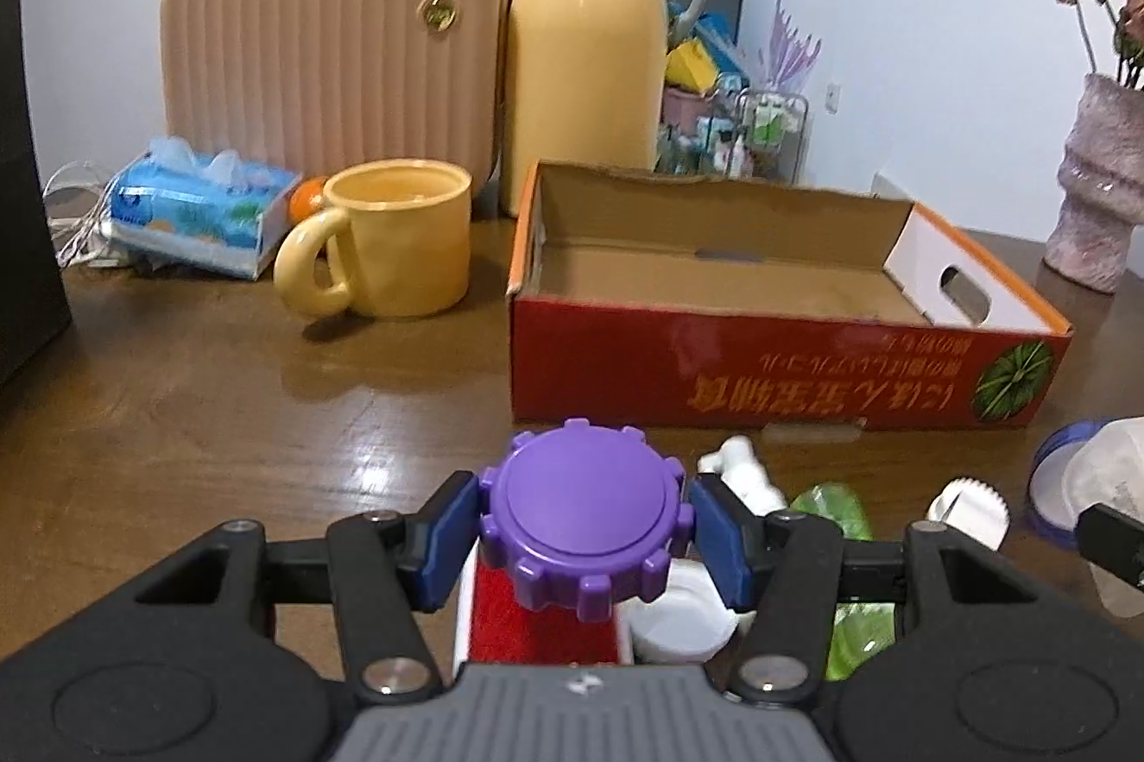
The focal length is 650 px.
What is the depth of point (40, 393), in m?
0.286
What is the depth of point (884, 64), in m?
1.496
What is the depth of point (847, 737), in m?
0.048
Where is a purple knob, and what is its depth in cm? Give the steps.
Position in the image: (584, 520)
Endpoints: (486, 502), (687, 539)
Span in pixels = √((687 − 486)² + (539 − 502)²) = 204 px
Real span ≈ 4.5 cm
Distance = focal length × real span ÷ span in pixels = 650 × 4.5 ÷ 204 = 14.3 cm
